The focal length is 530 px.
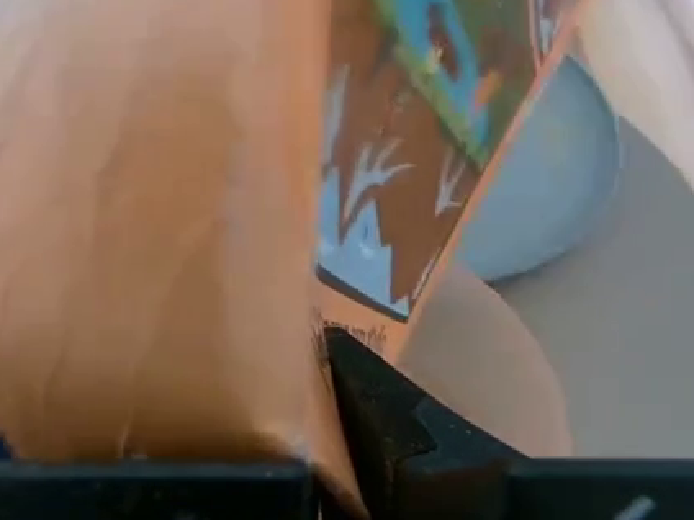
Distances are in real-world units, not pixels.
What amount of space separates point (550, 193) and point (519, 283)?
70mm

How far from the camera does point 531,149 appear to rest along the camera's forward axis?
1.245 ft

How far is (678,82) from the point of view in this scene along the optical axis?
427 millimetres

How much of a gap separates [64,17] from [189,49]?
1.8 cm

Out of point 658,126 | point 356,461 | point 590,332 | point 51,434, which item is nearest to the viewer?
point 51,434

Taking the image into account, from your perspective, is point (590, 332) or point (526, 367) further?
point (590, 332)

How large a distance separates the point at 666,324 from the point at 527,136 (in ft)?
0.48

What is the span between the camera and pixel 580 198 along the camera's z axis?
0.35 meters

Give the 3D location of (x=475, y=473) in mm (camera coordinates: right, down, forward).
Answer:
(10, 18, 46)

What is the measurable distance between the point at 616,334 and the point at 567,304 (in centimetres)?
2.8

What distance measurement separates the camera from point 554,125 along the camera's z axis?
1.283 feet

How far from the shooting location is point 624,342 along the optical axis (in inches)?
12.26

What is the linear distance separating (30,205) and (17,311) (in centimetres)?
1.4

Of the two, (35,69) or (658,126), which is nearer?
(35,69)

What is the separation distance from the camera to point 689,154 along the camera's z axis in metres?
0.39

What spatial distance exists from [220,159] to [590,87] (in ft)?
1.29

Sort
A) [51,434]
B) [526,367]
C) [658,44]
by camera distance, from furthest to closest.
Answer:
[658,44] > [526,367] > [51,434]

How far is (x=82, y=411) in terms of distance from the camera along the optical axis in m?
0.06

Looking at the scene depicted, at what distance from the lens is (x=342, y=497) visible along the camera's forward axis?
7.0 centimetres

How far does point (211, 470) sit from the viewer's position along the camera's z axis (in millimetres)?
35

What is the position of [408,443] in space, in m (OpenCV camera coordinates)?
(0.007, 0.022, 0.064)

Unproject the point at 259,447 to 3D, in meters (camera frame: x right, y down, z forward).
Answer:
(-0.010, 0.022, 0.061)

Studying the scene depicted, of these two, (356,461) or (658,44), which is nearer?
(356,461)
